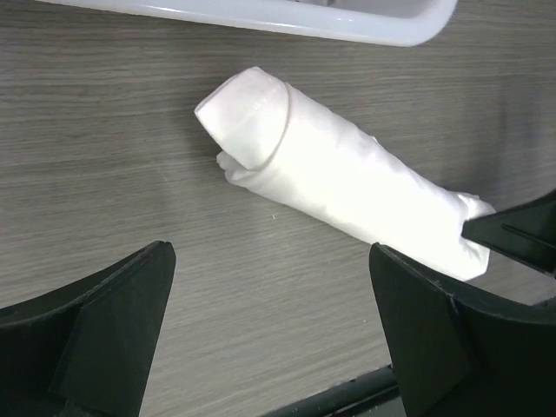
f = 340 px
Ranking the spot at pixel (312, 385) and the spot at pixel (166, 62) by depth, the farther comes out as the spot at pixel (312, 385).
In this photo, of the spot at pixel (292, 370) and the spot at pixel (11, 208), the more distant one is the spot at pixel (292, 370).
The estimated depth of the spot at pixel (146, 187) from the camera is 23.3 cm.
